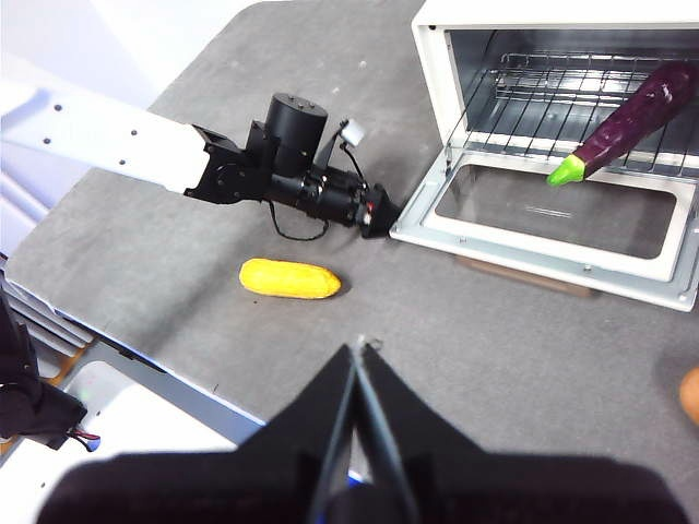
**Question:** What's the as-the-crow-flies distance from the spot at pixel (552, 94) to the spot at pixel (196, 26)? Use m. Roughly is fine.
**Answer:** 1.02 metres

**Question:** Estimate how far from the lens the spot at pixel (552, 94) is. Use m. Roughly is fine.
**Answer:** 0.61 metres

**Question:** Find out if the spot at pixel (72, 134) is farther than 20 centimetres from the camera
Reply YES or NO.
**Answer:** YES

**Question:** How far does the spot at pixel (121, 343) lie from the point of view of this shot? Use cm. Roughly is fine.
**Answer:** 64 centimetres

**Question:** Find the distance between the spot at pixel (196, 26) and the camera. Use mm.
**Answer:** 1280 millimetres

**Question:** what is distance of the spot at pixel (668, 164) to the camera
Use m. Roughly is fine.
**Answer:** 0.48 metres

